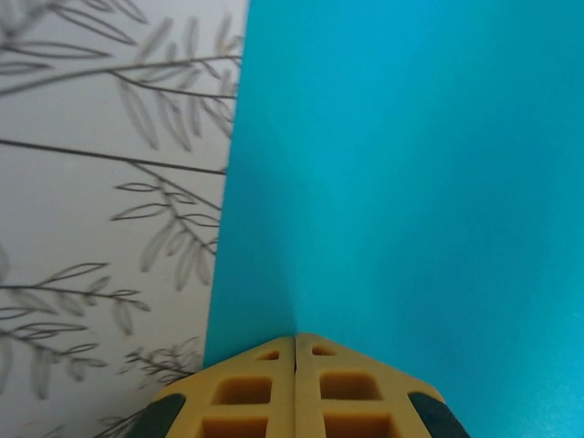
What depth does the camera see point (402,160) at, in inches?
The estimated depth of point (402,160) from the camera is 3.4 in.
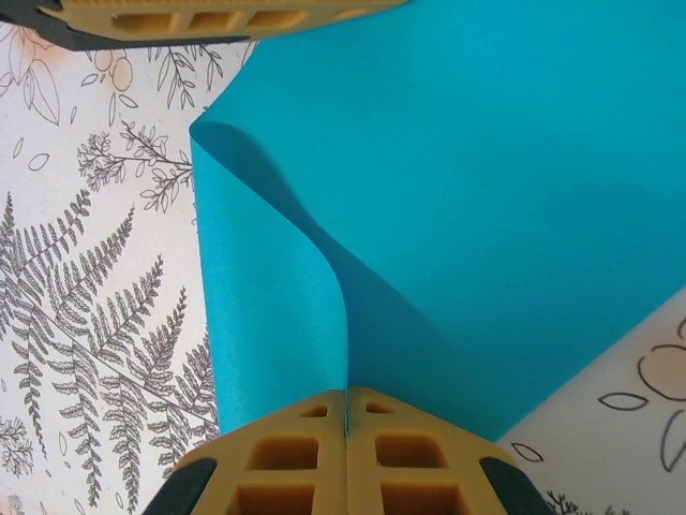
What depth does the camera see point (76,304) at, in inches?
The estimated depth of point (76,304) from the camera is 5.5 in.
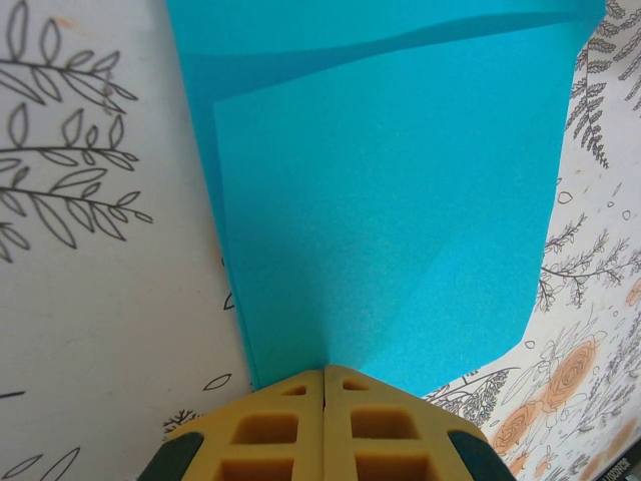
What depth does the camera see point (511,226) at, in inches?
The estimated depth of point (511,226) from the camera is 4.4 in.
